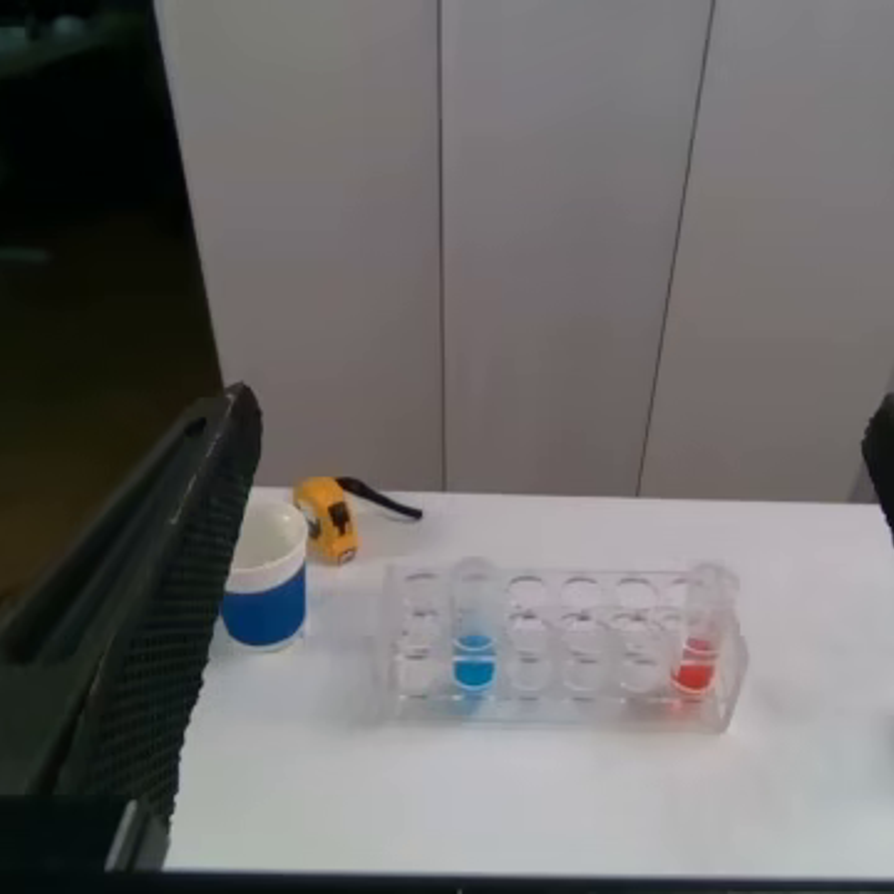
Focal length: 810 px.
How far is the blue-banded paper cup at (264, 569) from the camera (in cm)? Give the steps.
True size ≈ 10.3 cm
Endpoints: (262, 647), (266, 503)
Size in pixels = √((266 − 262)² + (647 − 503)²) = 144 px
Depth = focal length × true size / size in pixels = 810 × 10.3 / 144 = 57.9 cm
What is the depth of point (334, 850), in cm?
46.4
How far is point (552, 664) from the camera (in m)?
0.510
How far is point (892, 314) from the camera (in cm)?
115.0
